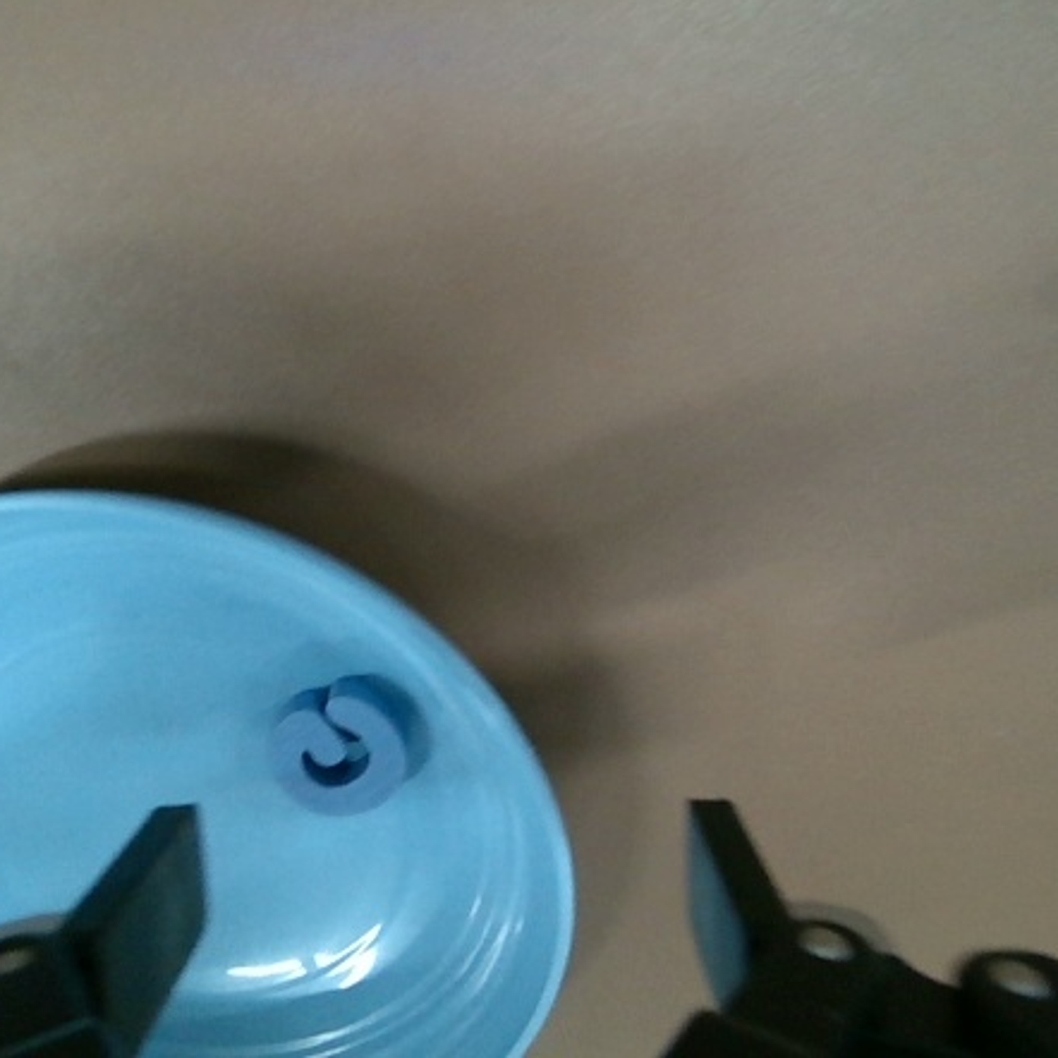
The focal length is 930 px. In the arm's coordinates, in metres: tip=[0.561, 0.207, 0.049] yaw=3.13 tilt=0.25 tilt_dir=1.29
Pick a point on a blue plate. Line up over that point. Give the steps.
Blue plate: at (1, 676)
Spot straight below the gripper: (468, 699)
Gap right in the picture ≈ -0.109 m
Gap up in the picture ≈ -0.001 m
Picture right, in the arm's axes = (cos(yaw), sin(yaw)) = (cos(3.13), sin(3.13)) = (-1.000, 0.012)
Picture up, in the arm's axes = (-sin(yaw), cos(yaw)) = (-0.012, -1.000)
Move = gap right × picture right + gap up × picture up = -0.109 × (-1.000, 0.012) + (-0.001) × (-0.012, -1.000) = (0.109, 0.000) m
Goal = tip + move = (0.561, 0.207) + (0.109, 0.000) = (0.670, 0.207) m
Length of the move = √(0.109² + 0.000²) = 0.109 m
Lined up before the move (within 0.02 m)? 0.109 ≥ 0.02, so no
